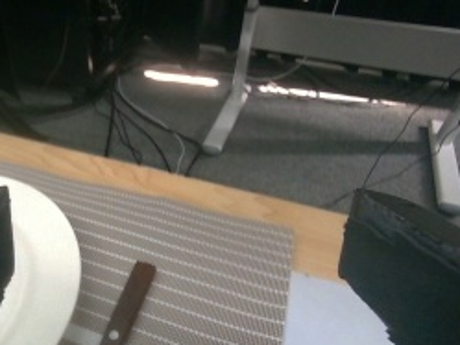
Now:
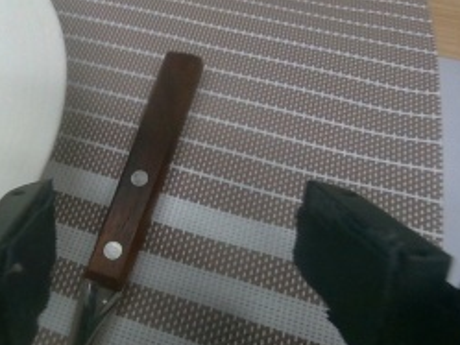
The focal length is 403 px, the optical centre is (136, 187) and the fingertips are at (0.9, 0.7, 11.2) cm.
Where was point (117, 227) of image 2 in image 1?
out of view
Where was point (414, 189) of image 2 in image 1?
out of view
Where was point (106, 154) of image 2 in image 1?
[97, 319]
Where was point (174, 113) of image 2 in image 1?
[137, 296]
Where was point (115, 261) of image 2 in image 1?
out of view
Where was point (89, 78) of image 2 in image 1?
[91, 272]
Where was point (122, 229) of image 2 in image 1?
out of view
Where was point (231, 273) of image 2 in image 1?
out of view
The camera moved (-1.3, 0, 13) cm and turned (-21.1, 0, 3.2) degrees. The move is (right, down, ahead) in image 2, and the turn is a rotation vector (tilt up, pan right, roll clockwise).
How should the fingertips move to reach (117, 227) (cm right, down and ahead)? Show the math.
In image 1: out of view, so can't triangulate
Depth ~ 13.0 cm
Right of the camera = (x - centre x) * depth / focal length = (117 - 136) * 13.0 / 403 = -0.6 cm
Down from the camera = (y - centre y) * depth / focal length = (227 - 187) * 13.0 / 403 = 1.3 cm
Offset = (right, down, depth) - fingertips = (-0.6, 1.3, 13.0) - (0.9, 0.7, 11.2) = (-1.5, 0.6, 1.8) cm
Between the fingers? maybe
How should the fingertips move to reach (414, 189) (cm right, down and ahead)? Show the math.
In image 1: out of view, so can't triangulate
Depth ~ 14.0 cm
Right of the camera ~ 9.8 cm
Down from the camera ~ 0.0 cm
Offset = (right, down, depth) - fingertips = (9.8, 0.0, 14.0) - (0.9, 0.7, 11.2) = (8.9, -0.7, 2.8) cm
Between the fingers? no
